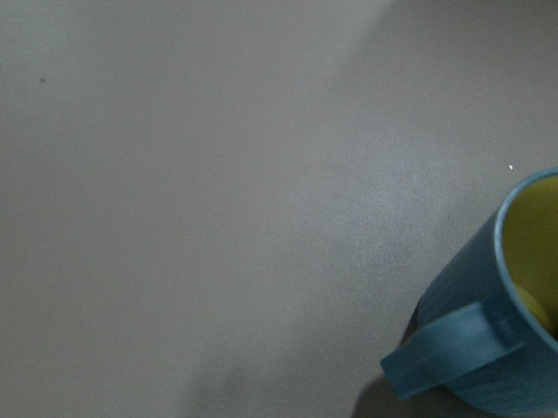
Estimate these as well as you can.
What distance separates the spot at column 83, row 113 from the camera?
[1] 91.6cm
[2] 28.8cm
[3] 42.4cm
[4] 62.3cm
2

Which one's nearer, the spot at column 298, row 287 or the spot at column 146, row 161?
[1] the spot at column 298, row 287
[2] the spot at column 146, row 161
1

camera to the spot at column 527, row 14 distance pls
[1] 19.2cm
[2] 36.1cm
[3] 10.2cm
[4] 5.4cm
2

